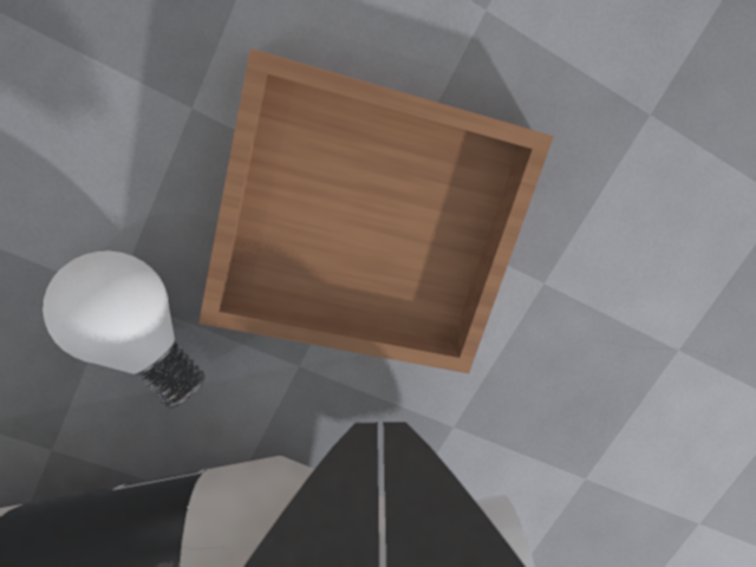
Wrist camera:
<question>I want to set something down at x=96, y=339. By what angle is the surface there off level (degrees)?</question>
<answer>11 deg.</answer>
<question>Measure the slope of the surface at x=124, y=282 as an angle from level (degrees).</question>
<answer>57 deg.</answer>
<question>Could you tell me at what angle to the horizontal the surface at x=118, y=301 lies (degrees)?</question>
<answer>38 deg.</answer>
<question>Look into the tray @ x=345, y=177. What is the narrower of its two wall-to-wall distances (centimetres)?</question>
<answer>5.4 centimetres.</answer>
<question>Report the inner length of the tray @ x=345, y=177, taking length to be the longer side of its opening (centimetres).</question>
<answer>6.0 centimetres.</answer>
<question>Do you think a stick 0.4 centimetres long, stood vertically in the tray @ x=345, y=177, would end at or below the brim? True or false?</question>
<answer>True.</answer>
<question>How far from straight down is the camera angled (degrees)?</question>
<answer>21 deg.</answer>
